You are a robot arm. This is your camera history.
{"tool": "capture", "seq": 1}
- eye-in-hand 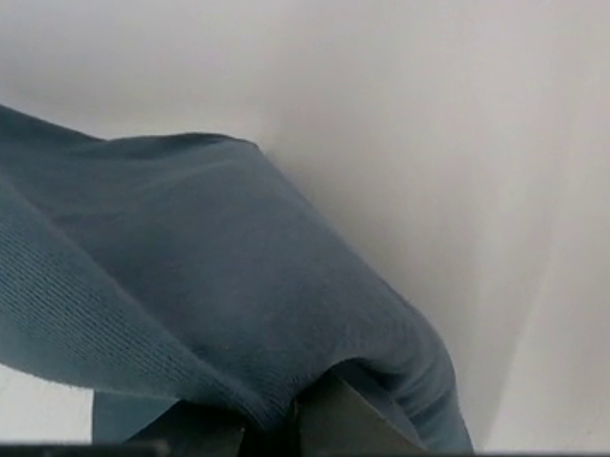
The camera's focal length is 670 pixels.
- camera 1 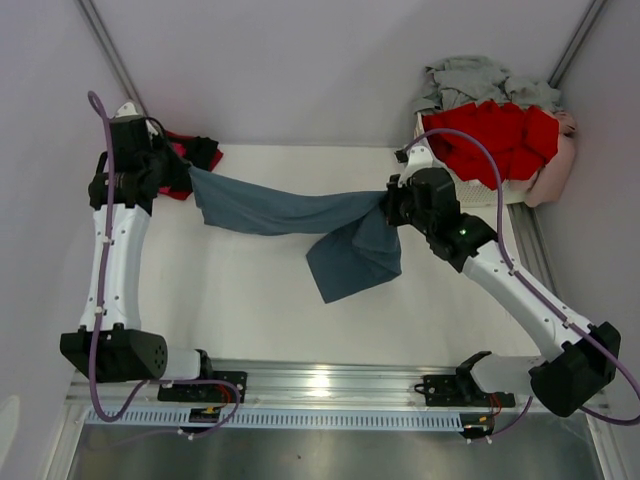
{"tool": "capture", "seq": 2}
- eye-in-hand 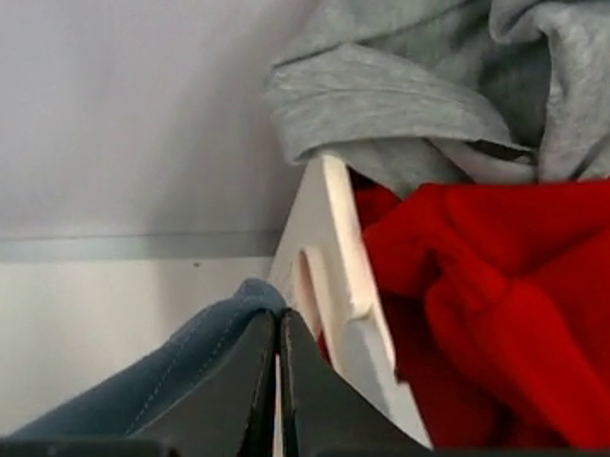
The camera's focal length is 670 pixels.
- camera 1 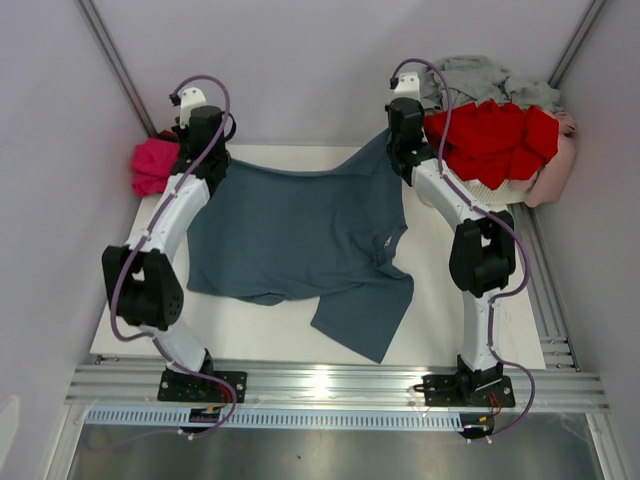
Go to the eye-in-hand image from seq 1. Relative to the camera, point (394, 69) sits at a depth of 435 mm.
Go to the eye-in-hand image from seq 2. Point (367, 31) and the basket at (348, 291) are 97 mm apart.
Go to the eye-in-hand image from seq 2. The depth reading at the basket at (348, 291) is 229 mm.
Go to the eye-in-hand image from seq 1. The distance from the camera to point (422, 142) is 418 mm.
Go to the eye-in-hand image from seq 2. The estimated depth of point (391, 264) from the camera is 227 mm.
